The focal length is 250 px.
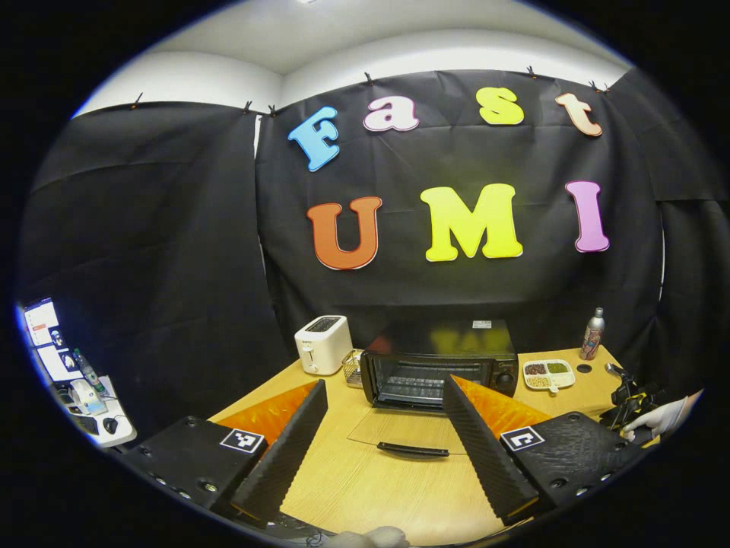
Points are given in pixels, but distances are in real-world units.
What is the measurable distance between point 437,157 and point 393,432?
3.096ft

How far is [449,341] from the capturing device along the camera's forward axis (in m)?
0.484

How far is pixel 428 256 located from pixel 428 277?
81 mm

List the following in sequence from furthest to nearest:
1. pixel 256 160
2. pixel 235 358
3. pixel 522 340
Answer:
pixel 256 160
pixel 235 358
pixel 522 340

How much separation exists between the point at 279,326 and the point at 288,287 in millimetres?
200

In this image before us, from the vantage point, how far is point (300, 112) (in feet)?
2.907

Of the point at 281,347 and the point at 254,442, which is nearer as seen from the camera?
the point at 254,442

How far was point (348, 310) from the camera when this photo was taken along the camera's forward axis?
929 millimetres

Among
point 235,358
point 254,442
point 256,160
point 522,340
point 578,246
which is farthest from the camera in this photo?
point 256,160

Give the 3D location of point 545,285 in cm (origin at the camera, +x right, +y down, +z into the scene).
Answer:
(60.7, 4.0, 65.6)

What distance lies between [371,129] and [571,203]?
0.814 meters

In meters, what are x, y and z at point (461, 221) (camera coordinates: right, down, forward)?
(0.320, -0.201, 0.754)

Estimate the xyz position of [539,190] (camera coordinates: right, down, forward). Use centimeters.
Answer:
(58.7, -33.2, 62.7)

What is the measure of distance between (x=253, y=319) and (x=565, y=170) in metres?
1.362

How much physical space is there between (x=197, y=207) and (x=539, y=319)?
1.339m

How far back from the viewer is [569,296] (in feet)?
2.038

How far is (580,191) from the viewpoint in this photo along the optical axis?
1.785 ft

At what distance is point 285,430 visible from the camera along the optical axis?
82 mm

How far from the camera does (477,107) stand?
0.633 meters

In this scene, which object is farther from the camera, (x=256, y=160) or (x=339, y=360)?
(x=256, y=160)

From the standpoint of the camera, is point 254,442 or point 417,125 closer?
point 254,442

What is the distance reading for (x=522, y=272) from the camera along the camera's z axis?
68.8cm

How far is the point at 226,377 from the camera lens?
2.577ft
